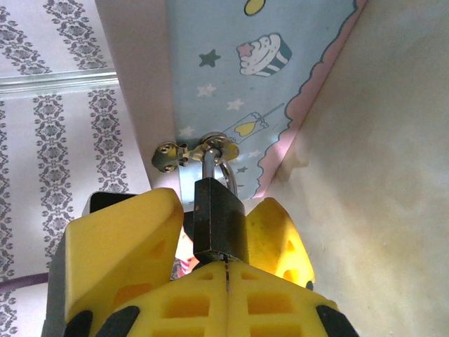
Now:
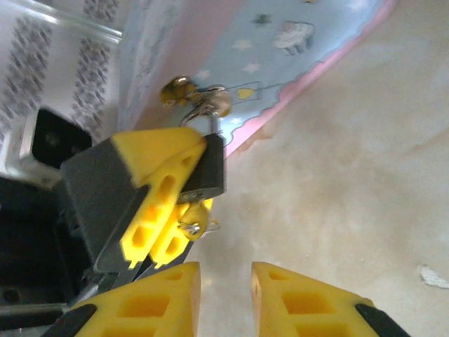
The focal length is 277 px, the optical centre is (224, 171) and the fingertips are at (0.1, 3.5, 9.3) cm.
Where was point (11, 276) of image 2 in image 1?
out of view
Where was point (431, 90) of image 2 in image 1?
out of view
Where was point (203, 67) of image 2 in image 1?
[180, 126]
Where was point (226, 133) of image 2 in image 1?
[252, 167]
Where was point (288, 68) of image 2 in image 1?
[280, 86]
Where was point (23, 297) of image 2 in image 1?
out of view
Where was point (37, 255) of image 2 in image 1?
out of view
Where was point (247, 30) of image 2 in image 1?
[201, 75]
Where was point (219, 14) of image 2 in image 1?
[160, 76]
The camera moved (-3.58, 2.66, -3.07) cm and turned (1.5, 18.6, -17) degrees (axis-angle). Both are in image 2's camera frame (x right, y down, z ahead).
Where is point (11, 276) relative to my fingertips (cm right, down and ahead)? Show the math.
In image 1: out of view, so can't triangulate
Estimated depth ≈ 10.5 cm
Right of the camera = (x - centre x) * depth / focal length = (11 - 224) * 10.5 / 277 = -8.1 cm
Down from the camera = (y - centre y) * depth / focal length = (276 - 171) * 10.5 / 277 = 4.0 cm
From the fingertips = (right, down, depth) - fingertips = (-8.1, 4.0, 10.5) - (0.1, 3.5, 9.3) = (-8.2, 0.5, 1.2) cm
Between the fingers? no
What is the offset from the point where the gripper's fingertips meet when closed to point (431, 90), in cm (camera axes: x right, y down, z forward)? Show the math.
In image 1: out of view, so can't triangulate
Estimated depth ≈ 9.7 cm
Right of the camera = (x - centre x) * depth / focal length = (431 - 224) * 9.7 / 277 = 7.2 cm
Down from the camera = (y - centre y) * depth / focal length = (90 - 171) * 9.7 / 277 = -2.8 cm
From the fingertips = (right, down, depth) - fingertips = (7.2, -2.8, 9.7) - (0.1, 3.5, 9.3) = (7.1, -6.3, 0.4) cm
Between the fingers? no
